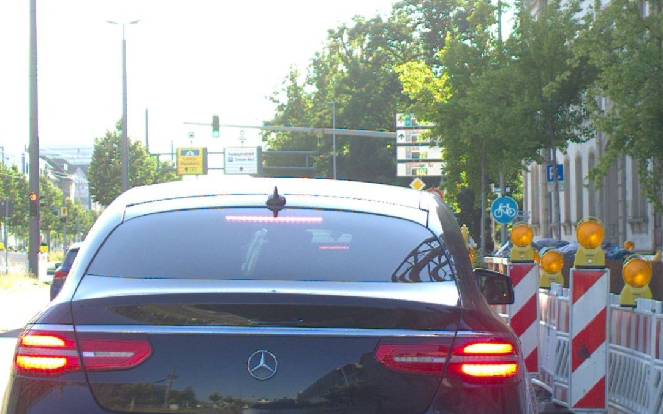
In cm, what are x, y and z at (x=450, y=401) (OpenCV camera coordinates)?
(40, 65, 704)

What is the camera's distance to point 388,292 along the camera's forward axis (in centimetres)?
724

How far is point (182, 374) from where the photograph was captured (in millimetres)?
7038

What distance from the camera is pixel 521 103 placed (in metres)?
43.9

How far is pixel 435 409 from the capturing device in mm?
6986

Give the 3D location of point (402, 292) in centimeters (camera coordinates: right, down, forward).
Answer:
(25, 29, 727)

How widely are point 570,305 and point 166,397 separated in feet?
36.7

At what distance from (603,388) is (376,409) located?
852cm

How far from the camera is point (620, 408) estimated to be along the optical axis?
50.3 ft

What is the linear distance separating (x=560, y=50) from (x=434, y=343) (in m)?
35.0

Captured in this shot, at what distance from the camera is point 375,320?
703cm

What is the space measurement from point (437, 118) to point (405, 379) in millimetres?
54119

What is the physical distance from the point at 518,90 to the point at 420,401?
3633 centimetres

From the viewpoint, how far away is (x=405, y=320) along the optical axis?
7068 millimetres

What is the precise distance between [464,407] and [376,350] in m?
0.35

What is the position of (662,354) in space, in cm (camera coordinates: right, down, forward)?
(237, 105, 1501)

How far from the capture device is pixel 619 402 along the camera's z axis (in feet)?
50.2

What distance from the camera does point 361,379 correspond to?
6964 millimetres
